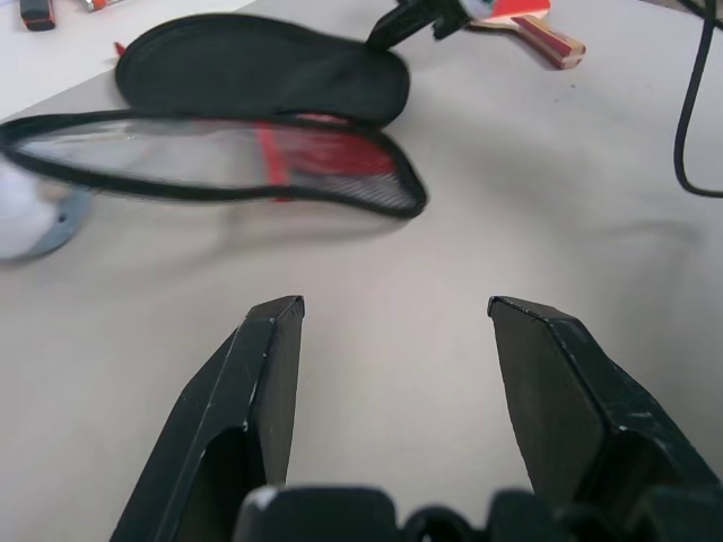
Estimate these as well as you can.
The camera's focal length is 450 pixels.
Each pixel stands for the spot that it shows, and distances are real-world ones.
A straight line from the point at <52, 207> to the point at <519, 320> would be 28.8 centimeters long.
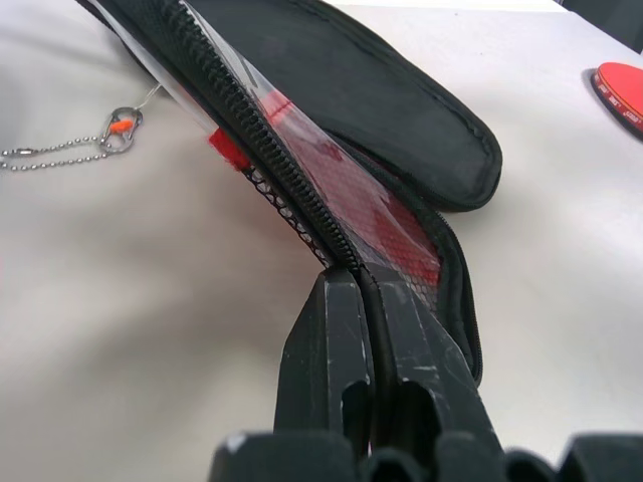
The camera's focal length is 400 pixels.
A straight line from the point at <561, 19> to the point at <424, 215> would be 51.7 centimeters long.
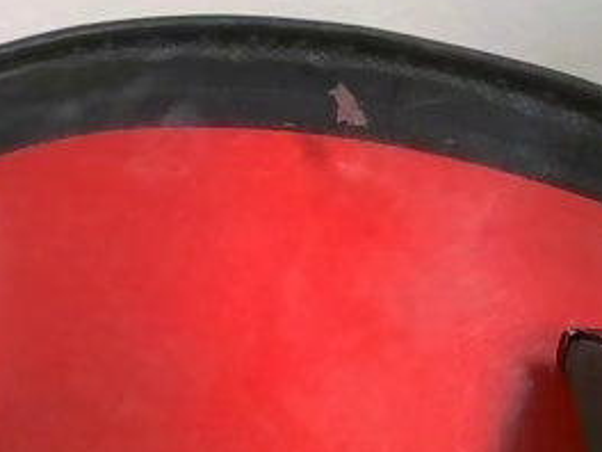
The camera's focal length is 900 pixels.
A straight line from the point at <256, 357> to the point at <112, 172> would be 3.4 centimeters long.
